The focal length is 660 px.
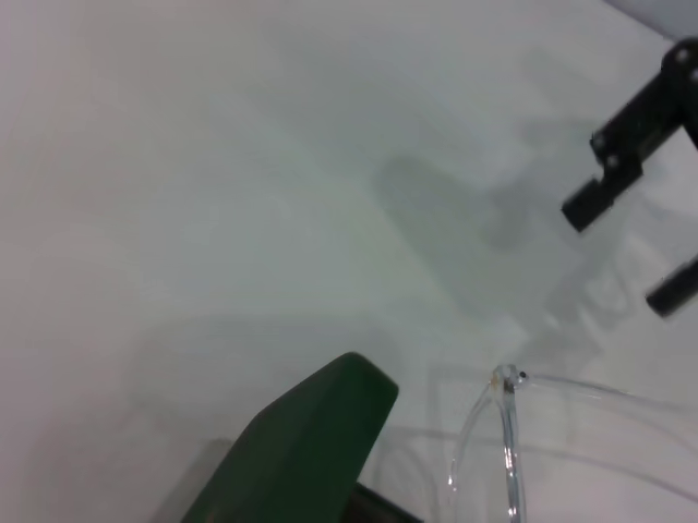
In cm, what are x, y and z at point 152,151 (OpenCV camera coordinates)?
(-8.9, -5.3, 31.3)

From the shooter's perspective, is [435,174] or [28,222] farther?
[435,174]

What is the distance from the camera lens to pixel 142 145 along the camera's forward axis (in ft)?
1.028

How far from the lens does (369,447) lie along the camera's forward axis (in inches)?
6.17

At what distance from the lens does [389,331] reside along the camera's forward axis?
0.930 feet

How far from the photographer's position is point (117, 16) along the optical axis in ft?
1.223

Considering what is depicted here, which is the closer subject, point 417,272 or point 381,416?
point 381,416

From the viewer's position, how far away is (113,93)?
33.1cm

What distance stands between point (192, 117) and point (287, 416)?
0.208 metres

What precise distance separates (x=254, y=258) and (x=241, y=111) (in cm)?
10.2

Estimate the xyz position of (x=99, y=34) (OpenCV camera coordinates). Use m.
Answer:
(-0.129, -0.123, 0.359)

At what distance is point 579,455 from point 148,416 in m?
0.169

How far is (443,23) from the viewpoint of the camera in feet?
1.591

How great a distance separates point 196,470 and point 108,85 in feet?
0.673

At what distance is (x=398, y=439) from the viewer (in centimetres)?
25.1

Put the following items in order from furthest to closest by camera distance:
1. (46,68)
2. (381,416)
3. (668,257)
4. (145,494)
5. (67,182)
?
(668,257), (46,68), (67,182), (145,494), (381,416)

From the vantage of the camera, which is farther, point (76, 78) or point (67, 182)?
point (76, 78)

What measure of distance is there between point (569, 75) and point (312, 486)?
42.6cm

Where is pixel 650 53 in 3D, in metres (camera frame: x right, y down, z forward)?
(0.256, -0.175, 0.556)

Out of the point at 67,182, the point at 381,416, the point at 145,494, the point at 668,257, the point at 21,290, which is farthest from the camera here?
the point at 668,257

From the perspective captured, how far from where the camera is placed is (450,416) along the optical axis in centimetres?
26.4

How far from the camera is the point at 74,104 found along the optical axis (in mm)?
318

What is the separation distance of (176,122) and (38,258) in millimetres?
106
